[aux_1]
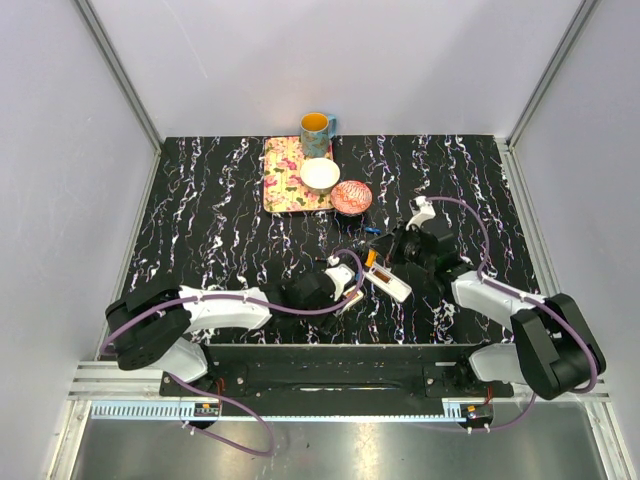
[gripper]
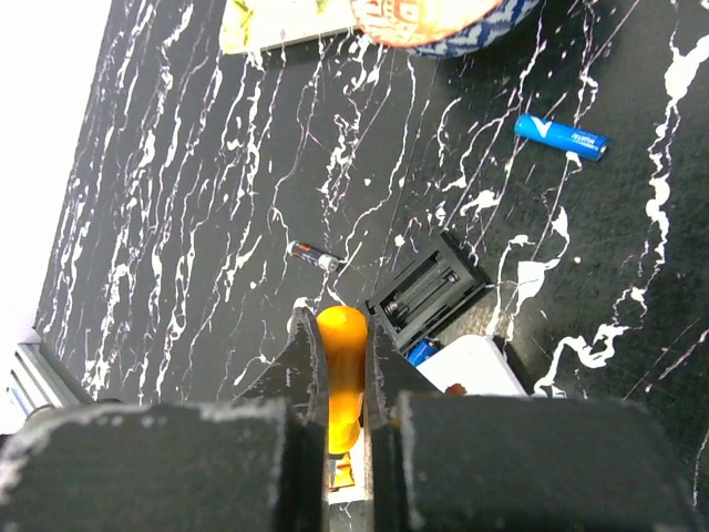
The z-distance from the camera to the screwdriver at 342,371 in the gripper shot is 13 centimeters.
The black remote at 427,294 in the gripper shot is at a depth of 24 centimeters.
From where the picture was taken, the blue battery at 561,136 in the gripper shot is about 20 centimeters away.
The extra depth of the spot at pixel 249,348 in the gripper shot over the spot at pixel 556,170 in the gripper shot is 12 centimeters.
